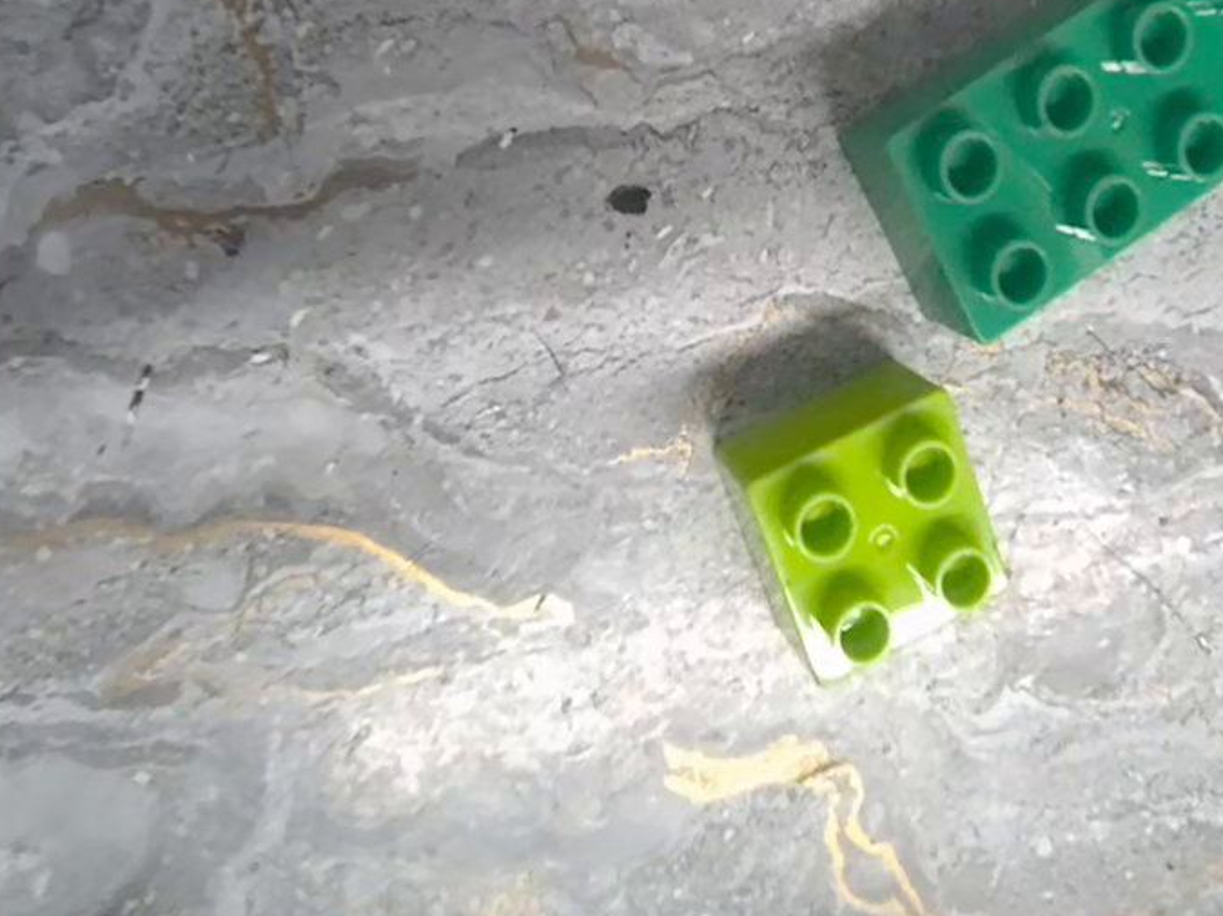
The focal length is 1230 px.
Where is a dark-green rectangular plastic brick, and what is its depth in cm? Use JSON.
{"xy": [1075, 133], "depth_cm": 16.0}
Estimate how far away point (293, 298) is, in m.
0.161
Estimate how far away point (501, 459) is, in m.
0.171
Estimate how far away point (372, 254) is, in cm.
16.2
